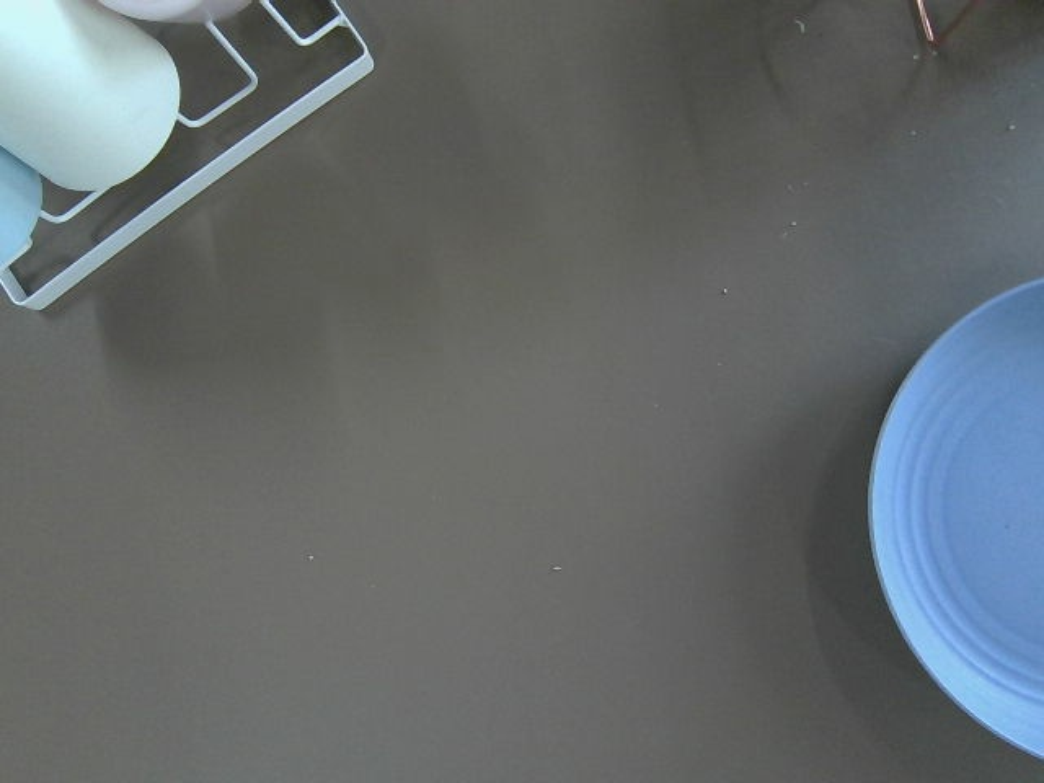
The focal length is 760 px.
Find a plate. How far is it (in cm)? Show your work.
Location: (958, 457)
Endpoints: (956, 323), (956, 702)
Size in pixels = 702 - 323 = 379 px
Actual size ≈ 17.0 cm
Depth = focal length × actual size / size in pixels = 760 × 17.0 / 379 = 34.1 cm
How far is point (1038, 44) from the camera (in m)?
0.385
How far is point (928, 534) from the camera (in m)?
0.357
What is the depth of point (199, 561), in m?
0.385
